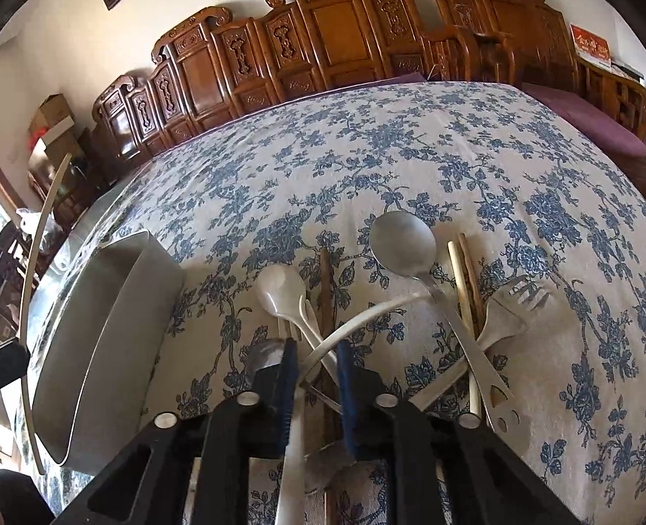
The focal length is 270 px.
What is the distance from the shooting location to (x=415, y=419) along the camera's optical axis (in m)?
0.067

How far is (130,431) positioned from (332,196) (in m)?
0.254

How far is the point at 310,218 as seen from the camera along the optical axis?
0.226 m

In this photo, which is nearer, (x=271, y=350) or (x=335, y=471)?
(x=335, y=471)

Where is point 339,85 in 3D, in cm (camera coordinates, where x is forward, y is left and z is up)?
(98.9, -7.7, 77.3)

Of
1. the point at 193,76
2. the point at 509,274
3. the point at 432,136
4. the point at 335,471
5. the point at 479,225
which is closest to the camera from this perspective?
the point at 335,471

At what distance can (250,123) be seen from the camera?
1.703 feet

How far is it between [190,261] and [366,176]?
0.611 feet

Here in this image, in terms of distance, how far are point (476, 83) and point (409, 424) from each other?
629 mm

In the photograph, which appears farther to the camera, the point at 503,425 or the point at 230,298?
the point at 230,298

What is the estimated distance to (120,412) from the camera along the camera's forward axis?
123 mm

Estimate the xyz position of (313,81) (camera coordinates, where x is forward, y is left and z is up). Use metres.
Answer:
(0.995, 0.036, 0.802)

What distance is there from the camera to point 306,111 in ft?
1.495

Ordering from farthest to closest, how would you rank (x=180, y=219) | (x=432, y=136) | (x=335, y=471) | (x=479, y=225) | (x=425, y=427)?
(x=180, y=219)
(x=432, y=136)
(x=479, y=225)
(x=335, y=471)
(x=425, y=427)

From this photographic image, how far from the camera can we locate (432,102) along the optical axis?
35.4 cm

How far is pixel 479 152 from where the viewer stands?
0.231 meters

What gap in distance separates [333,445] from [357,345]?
0.056 metres

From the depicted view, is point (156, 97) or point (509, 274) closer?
point (509, 274)

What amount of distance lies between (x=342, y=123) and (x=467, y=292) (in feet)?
1.039

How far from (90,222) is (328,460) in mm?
848

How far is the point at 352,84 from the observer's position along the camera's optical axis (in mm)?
979

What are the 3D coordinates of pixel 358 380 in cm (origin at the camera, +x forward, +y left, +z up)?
(9.0, -1.3, -4.2)

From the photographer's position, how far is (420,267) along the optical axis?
16.0cm
